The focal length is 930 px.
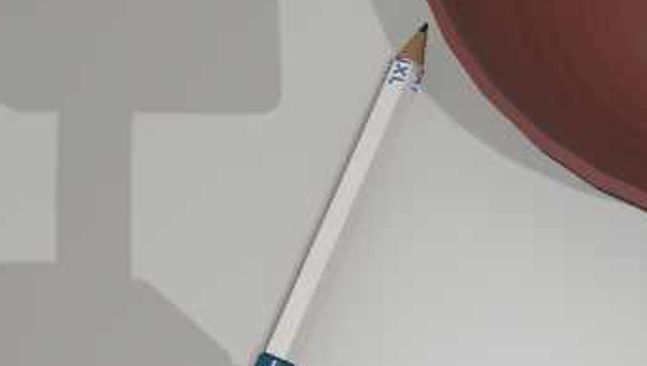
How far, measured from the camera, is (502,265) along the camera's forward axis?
0.808 feet

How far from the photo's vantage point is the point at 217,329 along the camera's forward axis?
0.849 feet

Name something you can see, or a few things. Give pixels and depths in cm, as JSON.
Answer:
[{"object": "pencil", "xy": [338, 225], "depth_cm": 25.0}]

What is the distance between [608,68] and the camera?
25.1 centimetres

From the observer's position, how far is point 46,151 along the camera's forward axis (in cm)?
29.0

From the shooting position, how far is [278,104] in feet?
0.910

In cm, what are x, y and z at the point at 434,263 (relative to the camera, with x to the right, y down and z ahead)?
(3.0, 2.2, 25.1)

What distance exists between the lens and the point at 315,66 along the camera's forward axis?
27.9cm

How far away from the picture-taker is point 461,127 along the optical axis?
0.262 m

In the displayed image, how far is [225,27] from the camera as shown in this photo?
29.0 centimetres
